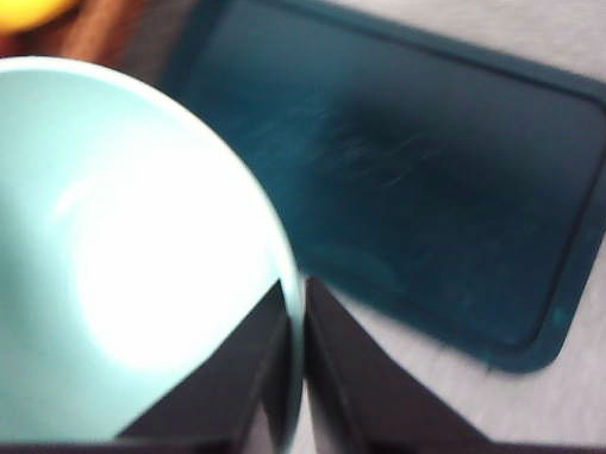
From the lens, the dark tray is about 297 mm away.
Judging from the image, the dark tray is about 268 mm long.
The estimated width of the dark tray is 153 mm.
